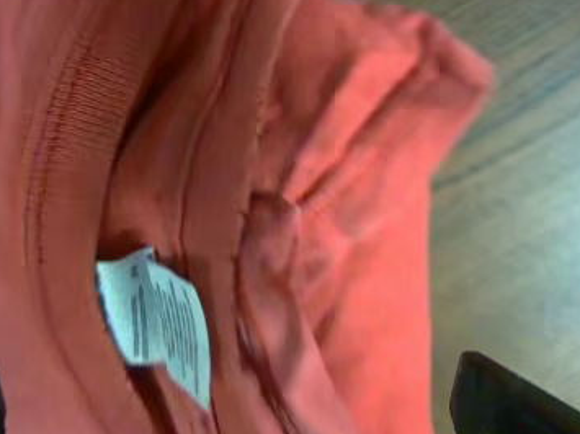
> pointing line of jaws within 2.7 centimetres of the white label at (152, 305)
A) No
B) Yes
A)
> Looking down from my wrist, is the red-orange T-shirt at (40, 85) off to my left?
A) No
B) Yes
B)
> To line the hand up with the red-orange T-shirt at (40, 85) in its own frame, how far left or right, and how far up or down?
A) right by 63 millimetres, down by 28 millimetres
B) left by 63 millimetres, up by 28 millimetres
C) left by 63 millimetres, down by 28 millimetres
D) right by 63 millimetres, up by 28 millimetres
B)
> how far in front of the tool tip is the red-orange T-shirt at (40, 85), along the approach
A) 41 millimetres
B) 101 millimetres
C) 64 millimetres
B)
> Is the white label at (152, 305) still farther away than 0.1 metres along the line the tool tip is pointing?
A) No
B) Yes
A)
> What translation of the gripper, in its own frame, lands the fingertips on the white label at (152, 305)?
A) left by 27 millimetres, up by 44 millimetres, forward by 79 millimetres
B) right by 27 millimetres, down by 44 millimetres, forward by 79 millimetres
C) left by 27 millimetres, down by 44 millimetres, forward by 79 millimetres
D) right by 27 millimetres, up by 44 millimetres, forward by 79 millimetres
C)
